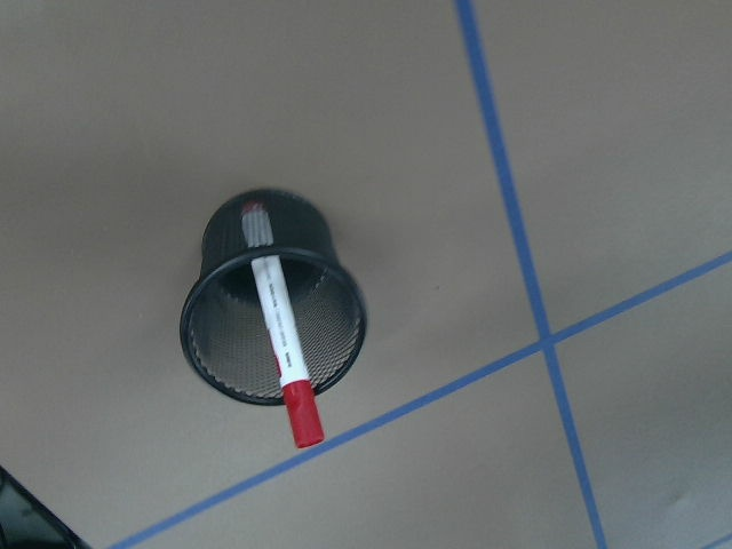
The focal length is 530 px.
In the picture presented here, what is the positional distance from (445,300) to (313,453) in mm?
173

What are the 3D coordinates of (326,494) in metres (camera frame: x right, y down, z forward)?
(-0.035, 0.194, 0.471)

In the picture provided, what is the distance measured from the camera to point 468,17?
1.037 feet

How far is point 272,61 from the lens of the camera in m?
0.306

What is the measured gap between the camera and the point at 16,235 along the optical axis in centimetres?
32.3

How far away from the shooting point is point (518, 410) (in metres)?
0.470

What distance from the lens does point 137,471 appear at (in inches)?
16.55

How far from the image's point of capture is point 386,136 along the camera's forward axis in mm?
339

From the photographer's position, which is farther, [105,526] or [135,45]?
[105,526]

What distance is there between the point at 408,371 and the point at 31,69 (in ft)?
1.049

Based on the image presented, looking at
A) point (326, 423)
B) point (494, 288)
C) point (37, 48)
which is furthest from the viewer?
point (326, 423)

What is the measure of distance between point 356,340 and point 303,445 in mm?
60

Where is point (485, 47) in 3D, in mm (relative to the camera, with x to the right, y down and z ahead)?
(73, -141, 325)

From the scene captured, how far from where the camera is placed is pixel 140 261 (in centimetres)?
34.5

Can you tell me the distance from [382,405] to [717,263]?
301mm

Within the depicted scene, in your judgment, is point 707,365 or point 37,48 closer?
point 37,48

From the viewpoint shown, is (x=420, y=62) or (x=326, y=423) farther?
(x=326, y=423)

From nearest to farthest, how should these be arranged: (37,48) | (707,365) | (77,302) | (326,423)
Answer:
(37,48) < (77,302) < (326,423) < (707,365)

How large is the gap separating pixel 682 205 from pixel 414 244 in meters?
0.211

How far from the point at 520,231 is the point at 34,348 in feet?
1.143

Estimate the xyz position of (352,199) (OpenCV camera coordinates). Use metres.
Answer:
(-0.009, -0.051, 0.354)

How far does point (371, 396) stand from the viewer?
43.2 centimetres

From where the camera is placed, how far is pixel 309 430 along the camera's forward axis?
0.269 m
